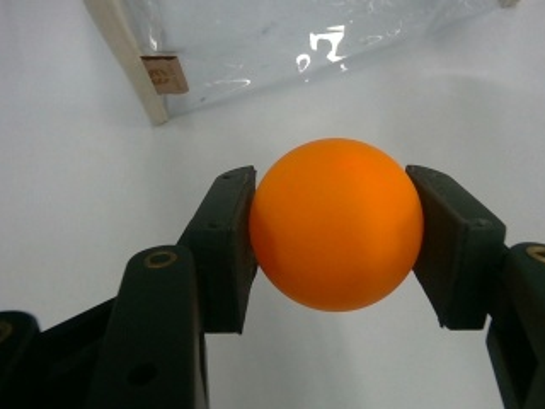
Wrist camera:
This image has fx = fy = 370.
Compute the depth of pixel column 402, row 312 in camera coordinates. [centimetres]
20.8
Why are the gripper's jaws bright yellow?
They aren't yellow; they're black.
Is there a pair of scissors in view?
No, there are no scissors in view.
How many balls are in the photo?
There is one ball in the photo.
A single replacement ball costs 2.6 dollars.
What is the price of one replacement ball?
One replacement ball costs 2.6 dollars.
